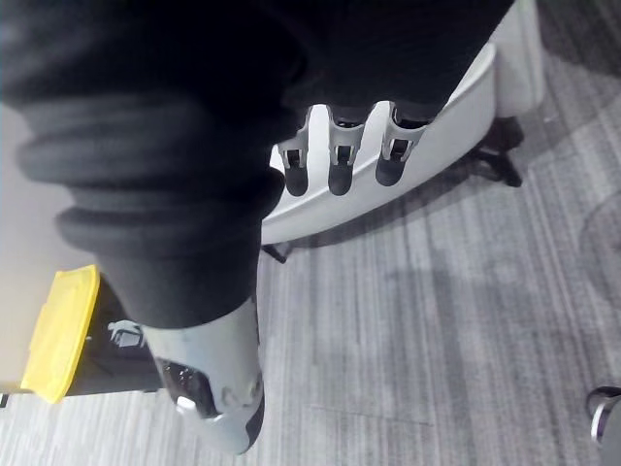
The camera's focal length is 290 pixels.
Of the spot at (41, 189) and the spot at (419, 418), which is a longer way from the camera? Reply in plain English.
The spot at (41, 189), it's more distant.
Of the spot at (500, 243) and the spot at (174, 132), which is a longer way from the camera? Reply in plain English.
The spot at (500, 243), it's more distant.
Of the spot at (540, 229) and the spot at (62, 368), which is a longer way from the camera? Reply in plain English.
The spot at (62, 368), it's more distant.
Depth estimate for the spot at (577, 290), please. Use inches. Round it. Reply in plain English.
Its depth is about 19 inches.
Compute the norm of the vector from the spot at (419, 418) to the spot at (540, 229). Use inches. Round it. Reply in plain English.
It comes to 17 inches.
